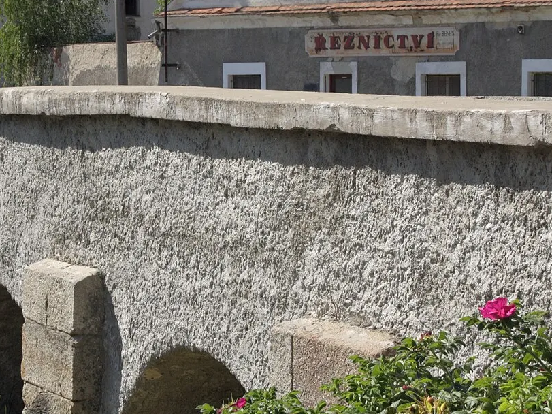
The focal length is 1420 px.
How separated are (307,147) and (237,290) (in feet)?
3.08

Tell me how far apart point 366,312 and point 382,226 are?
34cm

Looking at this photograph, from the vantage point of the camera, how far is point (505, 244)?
4.72 m

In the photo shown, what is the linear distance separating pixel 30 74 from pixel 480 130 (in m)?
24.9

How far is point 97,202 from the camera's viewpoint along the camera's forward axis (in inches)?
308

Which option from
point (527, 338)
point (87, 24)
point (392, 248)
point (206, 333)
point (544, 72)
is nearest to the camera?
point (527, 338)

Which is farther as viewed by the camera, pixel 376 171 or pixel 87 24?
pixel 87 24

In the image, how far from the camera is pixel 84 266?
7992mm

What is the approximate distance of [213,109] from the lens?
6.38 meters

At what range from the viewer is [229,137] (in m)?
6.35

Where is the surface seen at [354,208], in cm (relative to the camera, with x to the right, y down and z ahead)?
(30, 1, 547)

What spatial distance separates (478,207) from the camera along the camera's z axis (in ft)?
15.8

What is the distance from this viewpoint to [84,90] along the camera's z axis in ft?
25.6

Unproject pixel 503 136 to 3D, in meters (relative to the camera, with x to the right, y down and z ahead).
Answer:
(0.73, -0.23, 4.62)

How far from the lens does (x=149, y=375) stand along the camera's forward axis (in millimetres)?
7509

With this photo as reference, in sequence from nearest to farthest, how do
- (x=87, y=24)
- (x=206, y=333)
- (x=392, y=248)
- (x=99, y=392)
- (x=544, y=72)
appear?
(x=392, y=248) → (x=206, y=333) → (x=99, y=392) → (x=544, y=72) → (x=87, y=24)

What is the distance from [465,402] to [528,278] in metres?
1.03

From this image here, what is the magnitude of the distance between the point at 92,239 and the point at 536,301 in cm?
381

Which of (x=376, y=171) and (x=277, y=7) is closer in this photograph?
(x=376, y=171)

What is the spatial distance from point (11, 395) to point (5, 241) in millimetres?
2094

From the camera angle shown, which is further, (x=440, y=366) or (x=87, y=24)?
(x=87, y=24)

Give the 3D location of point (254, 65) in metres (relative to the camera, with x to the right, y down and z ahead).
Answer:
(-0.32, -2.13, 21.34)

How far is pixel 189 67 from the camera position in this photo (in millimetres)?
22118
